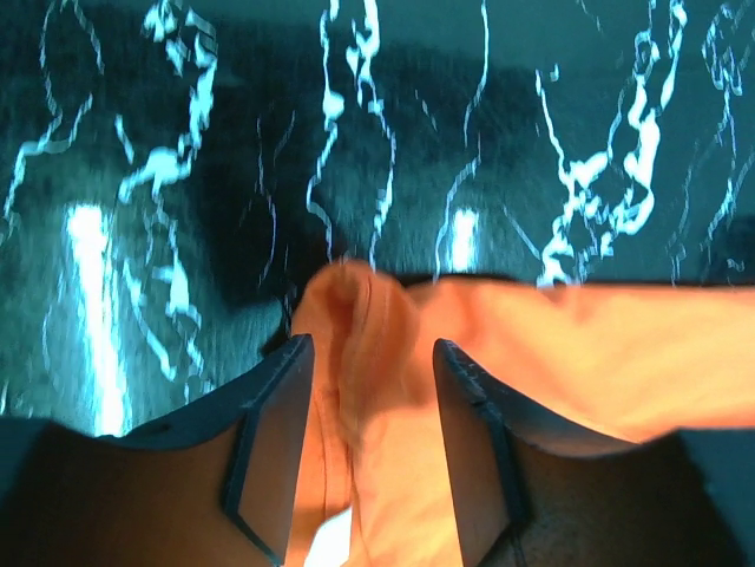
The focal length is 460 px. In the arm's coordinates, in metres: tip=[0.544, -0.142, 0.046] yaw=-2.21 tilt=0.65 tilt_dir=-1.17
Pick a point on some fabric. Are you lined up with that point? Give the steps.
Fabric: pixel (638, 363)
Spot straight below the gripper: (358, 330)
Error right in the image ~ 0.154 m
Error up in the image ~ -0.043 m
Image right, in the arm's axes = (cos(yaw), sin(yaw)) = (cos(-2.21), sin(-2.21)) = (-0.597, -0.803)
Image up, in the arm's axes = (-sin(yaw), cos(yaw)) = (0.803, -0.597)
Move = error right * image right + error up * image up = 0.154 * (-0.597, -0.803) + (-0.043) * (0.803, -0.597) = (-0.126, -0.098) m
New position = tip + move = (0.544, -0.142) + (-0.126, -0.098) = (0.418, -0.240) m
Length of the move = sqrt((-0.126)**2 + (-0.098)**2) = 0.160 m
Lined up (within 0.02 m)? 0.160 >= 0.02, so no
